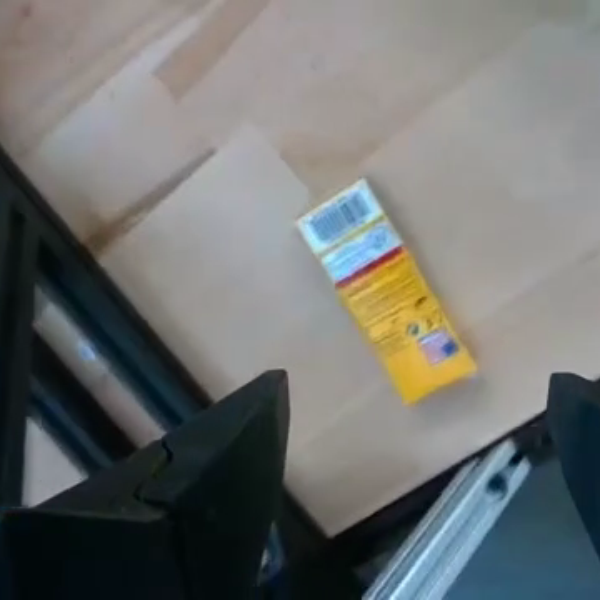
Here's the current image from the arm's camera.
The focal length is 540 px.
The distance between the lens and the yellow packet is 23.3 cm.
The yellow packet has a width of 3.6 cm.
Lengthwise, the yellow packet comes in at around 9.5 cm.
